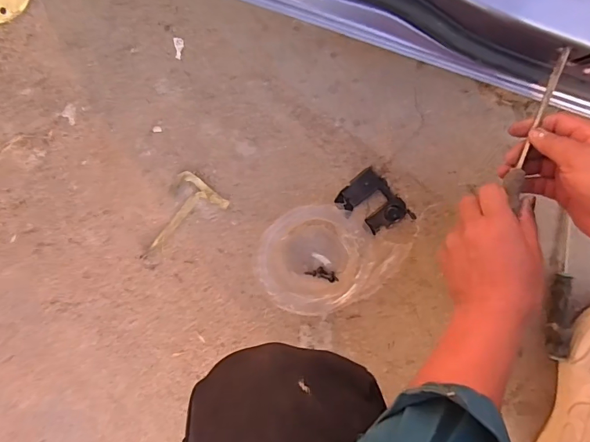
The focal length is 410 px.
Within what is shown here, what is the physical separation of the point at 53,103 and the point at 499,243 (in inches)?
24.85

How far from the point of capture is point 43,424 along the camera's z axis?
0.677 m

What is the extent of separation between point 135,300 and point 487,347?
0.501 meters

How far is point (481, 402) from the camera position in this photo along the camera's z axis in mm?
328

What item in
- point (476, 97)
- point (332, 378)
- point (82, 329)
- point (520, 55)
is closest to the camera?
point (332, 378)

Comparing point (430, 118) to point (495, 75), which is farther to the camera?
point (430, 118)

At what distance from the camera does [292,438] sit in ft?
1.036

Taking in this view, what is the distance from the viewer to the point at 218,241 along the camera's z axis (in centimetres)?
61.7

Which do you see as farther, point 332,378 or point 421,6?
point 421,6

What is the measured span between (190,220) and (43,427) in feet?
1.401

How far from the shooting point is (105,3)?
0.575m

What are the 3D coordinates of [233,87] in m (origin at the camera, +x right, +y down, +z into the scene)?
(-0.091, -0.198, 0.586)

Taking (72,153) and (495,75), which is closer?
(495,75)

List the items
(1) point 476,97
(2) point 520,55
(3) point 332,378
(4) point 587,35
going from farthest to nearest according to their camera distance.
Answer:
(1) point 476,97 → (2) point 520,55 → (4) point 587,35 → (3) point 332,378

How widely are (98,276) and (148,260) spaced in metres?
0.094

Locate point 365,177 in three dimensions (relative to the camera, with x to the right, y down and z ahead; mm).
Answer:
(100, -64, 587)

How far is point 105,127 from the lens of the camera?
0.605 m

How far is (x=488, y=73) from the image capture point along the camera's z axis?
0.501 m

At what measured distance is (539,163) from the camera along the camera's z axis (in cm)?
46.3

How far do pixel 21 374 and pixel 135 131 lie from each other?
446mm

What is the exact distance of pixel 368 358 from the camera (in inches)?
24.86

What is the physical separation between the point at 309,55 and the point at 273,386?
17.39 inches

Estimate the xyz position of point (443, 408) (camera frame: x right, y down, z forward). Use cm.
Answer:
(10.8, 13.6, 31.6)
